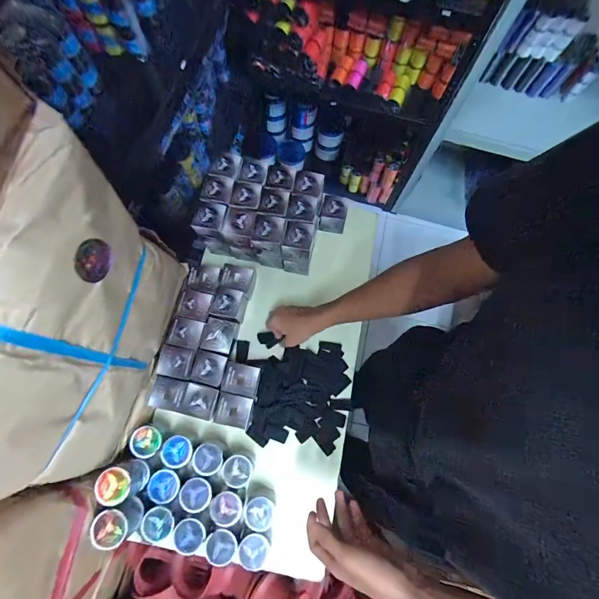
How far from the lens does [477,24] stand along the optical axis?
0.88 m

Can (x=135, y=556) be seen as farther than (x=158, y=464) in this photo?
Yes

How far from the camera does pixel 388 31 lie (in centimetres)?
98.9

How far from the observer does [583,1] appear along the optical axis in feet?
2.94

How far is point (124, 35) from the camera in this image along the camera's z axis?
688 mm

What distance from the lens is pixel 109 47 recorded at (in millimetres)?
702

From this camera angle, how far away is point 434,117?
123.6cm

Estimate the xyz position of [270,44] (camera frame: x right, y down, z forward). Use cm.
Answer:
(-9.0, -78.6, 101.6)

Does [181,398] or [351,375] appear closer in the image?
[181,398]

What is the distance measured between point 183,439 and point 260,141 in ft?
4.75

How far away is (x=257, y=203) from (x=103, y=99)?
423mm

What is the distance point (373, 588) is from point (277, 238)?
541 mm

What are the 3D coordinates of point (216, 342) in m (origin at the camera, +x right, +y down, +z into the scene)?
(-0.170, 0.088, 0.676)

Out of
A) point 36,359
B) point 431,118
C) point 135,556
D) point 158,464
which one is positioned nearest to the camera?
point 36,359

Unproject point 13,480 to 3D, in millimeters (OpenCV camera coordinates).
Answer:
(-322, 203, 371)

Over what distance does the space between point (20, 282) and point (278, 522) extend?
0.59m

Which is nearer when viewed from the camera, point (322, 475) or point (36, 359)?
point (36, 359)

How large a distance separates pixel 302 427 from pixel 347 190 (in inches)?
49.22

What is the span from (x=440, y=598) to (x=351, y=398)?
36.2cm

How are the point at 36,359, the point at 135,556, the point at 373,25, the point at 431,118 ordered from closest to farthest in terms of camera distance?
the point at 36,359
the point at 135,556
the point at 373,25
the point at 431,118

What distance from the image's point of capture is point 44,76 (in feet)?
1.96

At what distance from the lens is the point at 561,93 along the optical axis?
1179mm

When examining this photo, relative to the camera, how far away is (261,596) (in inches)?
26.59
